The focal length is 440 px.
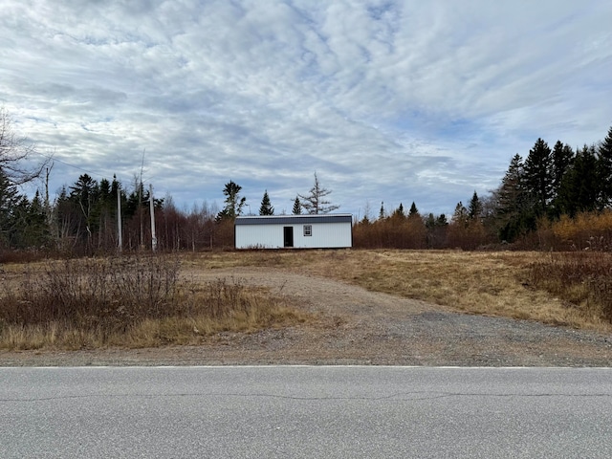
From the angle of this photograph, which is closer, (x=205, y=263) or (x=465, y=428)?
(x=465, y=428)

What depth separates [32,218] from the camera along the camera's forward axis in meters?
50.9

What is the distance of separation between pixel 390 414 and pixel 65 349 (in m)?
6.62

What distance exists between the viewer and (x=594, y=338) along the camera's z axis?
30.2 feet

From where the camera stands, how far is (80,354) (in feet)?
26.0

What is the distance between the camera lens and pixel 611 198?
159 ft

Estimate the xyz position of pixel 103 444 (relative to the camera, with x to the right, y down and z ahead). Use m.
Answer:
(-1.74, 1.85, 3.80)

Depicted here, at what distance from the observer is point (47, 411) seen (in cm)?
465

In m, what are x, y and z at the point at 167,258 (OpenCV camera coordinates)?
(-3.87, 0.82, 12.35)

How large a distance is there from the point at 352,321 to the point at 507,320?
416cm

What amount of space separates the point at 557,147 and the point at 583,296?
190ft

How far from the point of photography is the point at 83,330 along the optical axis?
9.25 m

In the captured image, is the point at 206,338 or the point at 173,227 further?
the point at 173,227

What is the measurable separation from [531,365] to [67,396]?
6590 mm

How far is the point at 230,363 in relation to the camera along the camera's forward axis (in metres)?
6.96

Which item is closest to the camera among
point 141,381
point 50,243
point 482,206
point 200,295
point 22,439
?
point 22,439

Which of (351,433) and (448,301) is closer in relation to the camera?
(351,433)

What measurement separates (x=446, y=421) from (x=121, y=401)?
3.52 meters

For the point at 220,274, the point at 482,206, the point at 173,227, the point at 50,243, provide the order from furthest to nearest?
the point at 482,206 > the point at 173,227 > the point at 220,274 > the point at 50,243

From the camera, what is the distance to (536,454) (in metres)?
3.59

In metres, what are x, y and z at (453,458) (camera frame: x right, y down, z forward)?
(1.18, 1.83, 3.52)

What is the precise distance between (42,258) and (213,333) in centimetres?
1060

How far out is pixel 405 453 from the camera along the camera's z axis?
142 inches
